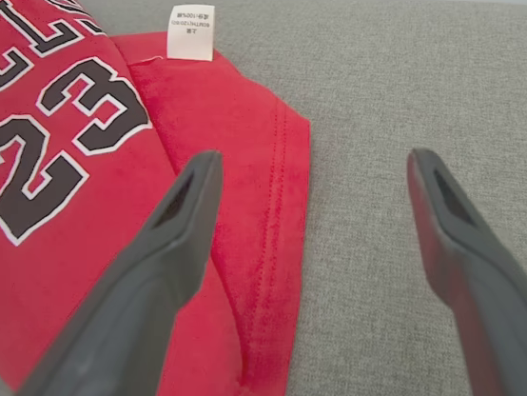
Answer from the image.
[request] What's the actual width across the white label near (192, 31)? Reply in plain English.
[reply] The estimated width of the white label near (192, 31) is 0.025 meters.
